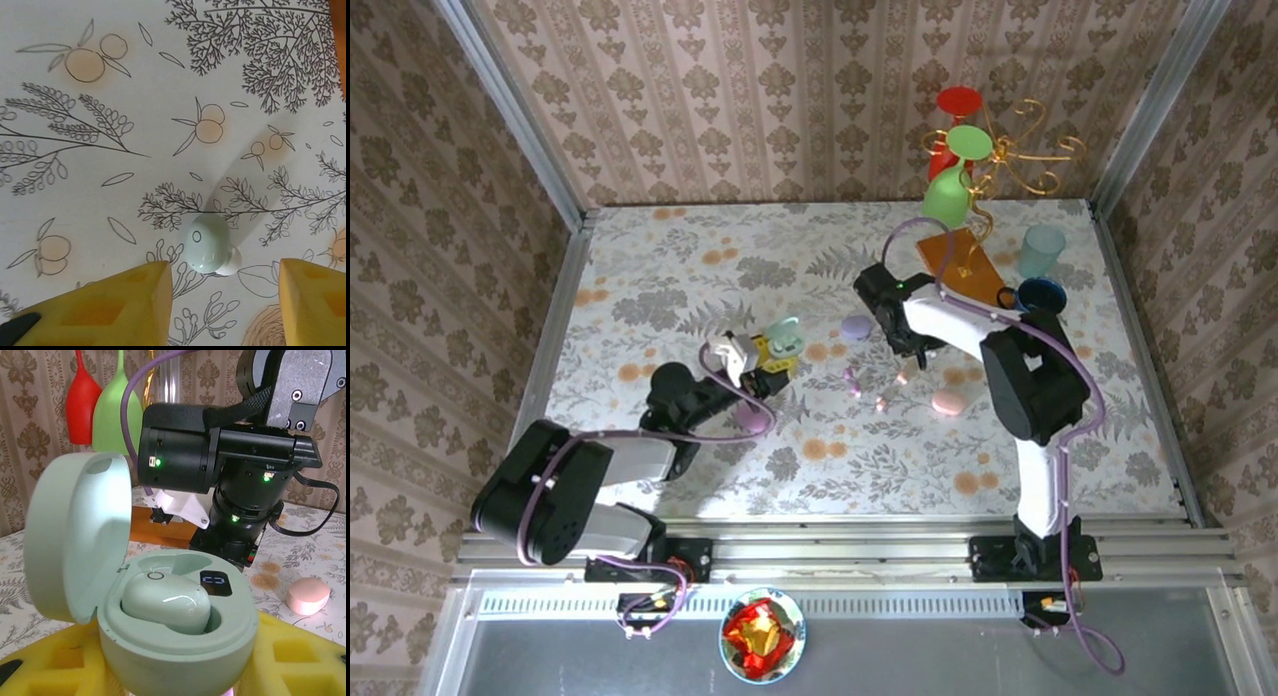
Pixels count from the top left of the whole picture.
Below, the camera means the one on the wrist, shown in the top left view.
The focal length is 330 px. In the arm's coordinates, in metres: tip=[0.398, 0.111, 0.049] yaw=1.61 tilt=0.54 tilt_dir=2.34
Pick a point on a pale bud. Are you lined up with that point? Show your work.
Pale bud: at (208, 251)
Spot straight below the gripper: (200, 249)
Gap right in the image ≈ 0.002 m
Gap up in the image ≈ 0.000 m
Image right, in the arm's axes = (cos(yaw), sin(yaw)) = (cos(1.61), sin(1.61)) = (-0.039, 0.999)
Image up, in the arm's axes = (-sin(yaw), cos(yaw)) = (-0.999, -0.039)
Move = gap right * image right + gap up * image up = 0.002 * (-0.039, 0.999) + 0.000 * (-0.999, -0.039) = (0.000, 0.002) m
Target = tip + move = (0.398, 0.111) + (0.000, 0.002) = (0.398, 0.113) m
Distance to move = sqrt(0.000^2 + 0.002^2) = 0.002 m
Lined up (within 0.02 m)? 0.002 < 0.02, so yes
